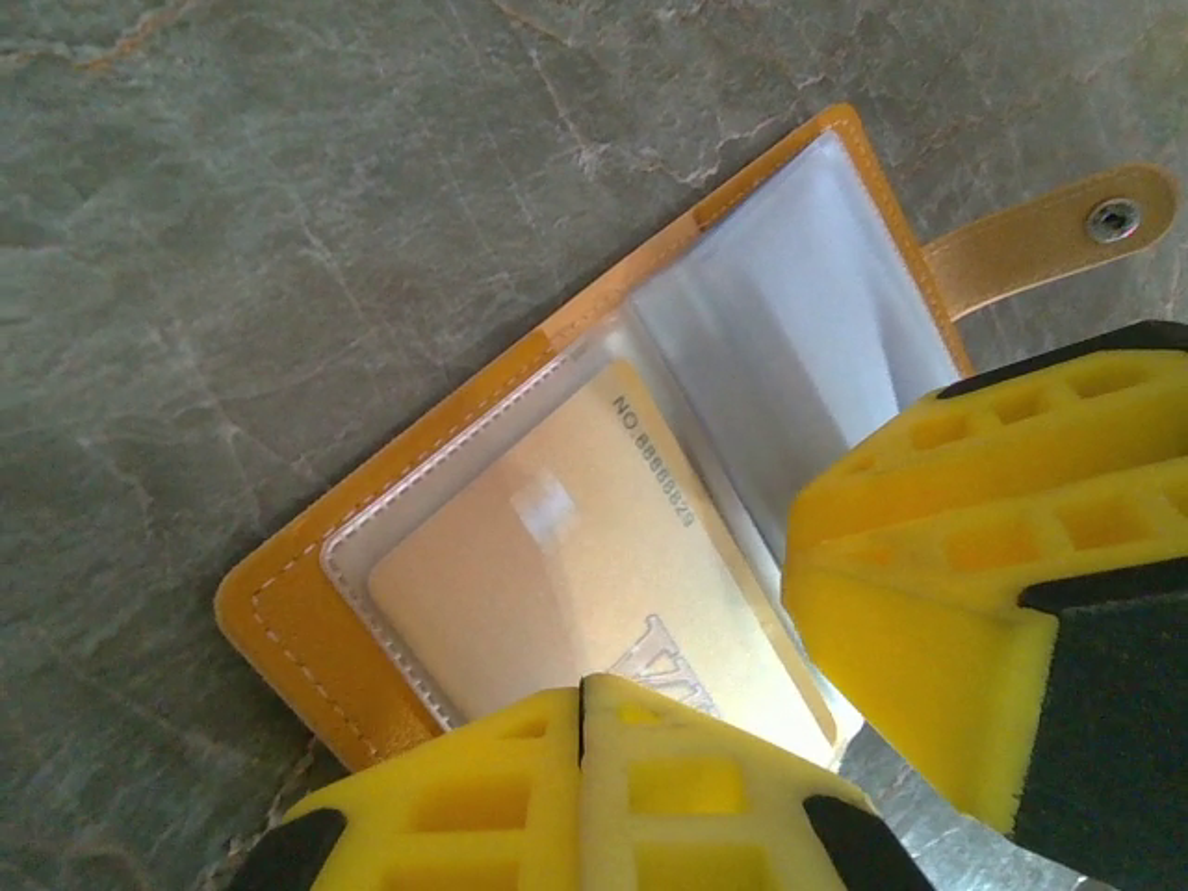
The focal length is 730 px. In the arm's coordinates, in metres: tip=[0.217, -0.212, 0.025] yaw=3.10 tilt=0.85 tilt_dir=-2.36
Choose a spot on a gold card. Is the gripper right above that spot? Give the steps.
Gold card: pixel (594, 576)
Spot straight below the gripper: (523, 696)
Offset right in the image ≈ 0.006 m
Offset up in the image ≈ 0.017 m
Image right, in the arm's axes = (cos(yaw), sin(yaw)) = (cos(3.10), sin(3.10)) = (-0.999, 0.042)
Image up, in the arm's axes = (-sin(yaw), cos(yaw)) = (-0.042, -0.999)
Move = offset right × image right + offset up × image up = 0.006 × (-0.999, 0.042) + 0.017 × (-0.042, -0.999) = (-0.007, -0.017) m
Target = tip + move = (0.217, -0.212) + (-0.007, -0.017) = (0.210, -0.229) m
Distance to move = √((-0.007)² + (-0.017)²) = 0.018 m
Lined up (within 0.02 m)? 0.018 < 0.02, so yes
